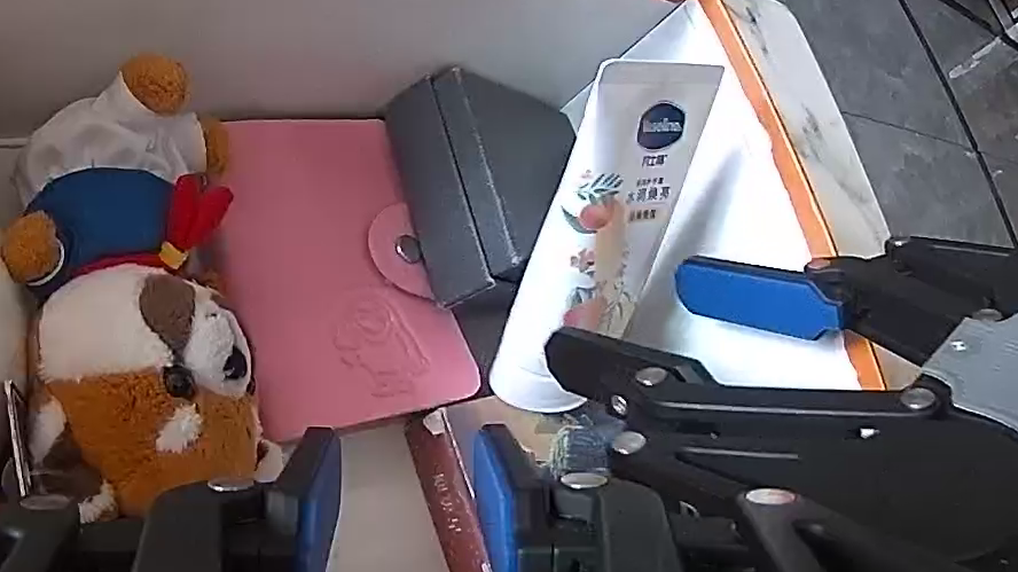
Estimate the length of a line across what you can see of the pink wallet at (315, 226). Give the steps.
Real size ≈ 10.0 cm
Edge pixels: (281, 120), (379, 422)
Size in pixels = √((379 - 281)² + (422 - 120)²) = 318 px
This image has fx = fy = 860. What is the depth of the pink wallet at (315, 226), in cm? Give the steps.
Distance = focal length × real size / size in pixels = 860 × 10.0 / 318 = 27.0 cm
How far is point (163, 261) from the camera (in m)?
0.21
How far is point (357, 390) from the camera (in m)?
0.24
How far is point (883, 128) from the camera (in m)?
1.56
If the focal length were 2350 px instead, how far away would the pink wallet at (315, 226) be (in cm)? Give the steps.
Distance = focal length × real size / size in pixels = 2350 × 10.0 / 318 = 73.9 cm
